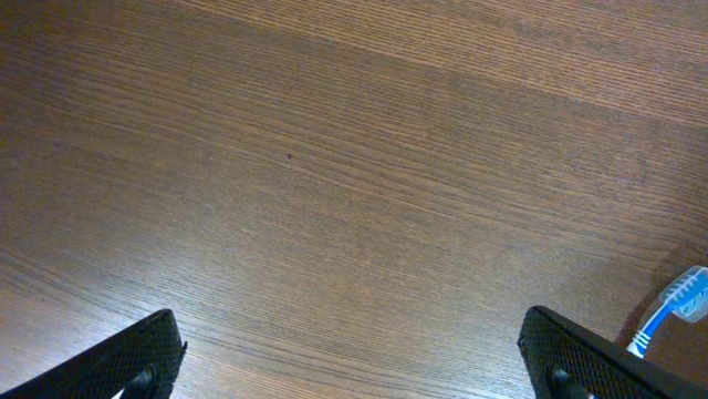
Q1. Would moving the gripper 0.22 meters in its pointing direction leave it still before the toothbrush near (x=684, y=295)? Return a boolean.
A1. false

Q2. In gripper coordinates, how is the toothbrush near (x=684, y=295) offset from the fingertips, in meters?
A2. 0.232 to the right; 0.098 down; 0.125 forward

